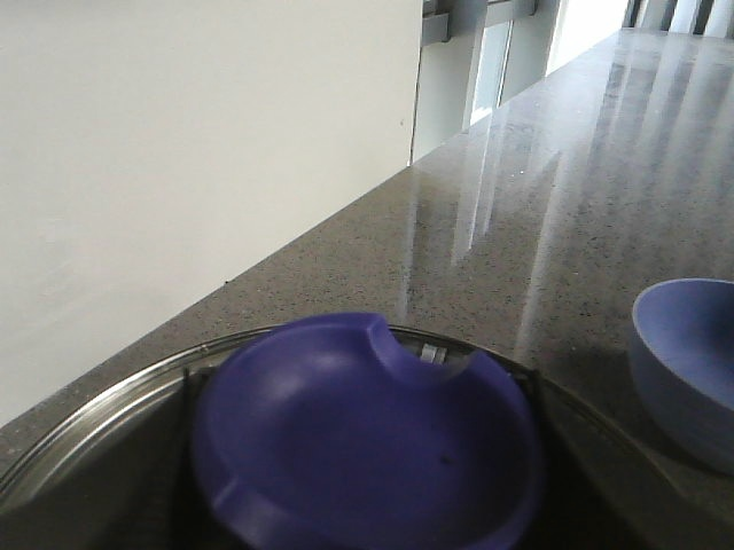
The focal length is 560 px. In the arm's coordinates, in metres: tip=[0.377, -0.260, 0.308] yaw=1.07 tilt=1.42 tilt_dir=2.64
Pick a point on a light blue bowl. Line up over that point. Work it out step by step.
Light blue bowl: pixel (681, 337)
Spot straight below the gripper: (365, 412)
Gap right in the picture ≈ 0.219 m
Gap up in the picture ≈ 0.225 m
Picture right, in the arm's axes = (cos(yaw), sin(yaw)) = (cos(1.07), sin(1.07)) = (0.480, 0.877)
Picture up, in the arm's axes = (-sin(yaw), cos(yaw)) = (-0.877, 0.480)
Move = gap right × picture right + gap up × picture up = 0.219 × (0.480, 0.877) + 0.225 × (-0.877, 0.480) = (-0.092, 0.300) m
New position = tip + move = (0.377, -0.260) + (-0.092, 0.300) = (0.285, 0.040) m
Distance to move = √((-0.092)² + 0.300²) = 0.314 m
Lined up to begin with (within 0.02 m)? 0.314 ≥ 0.02, so no
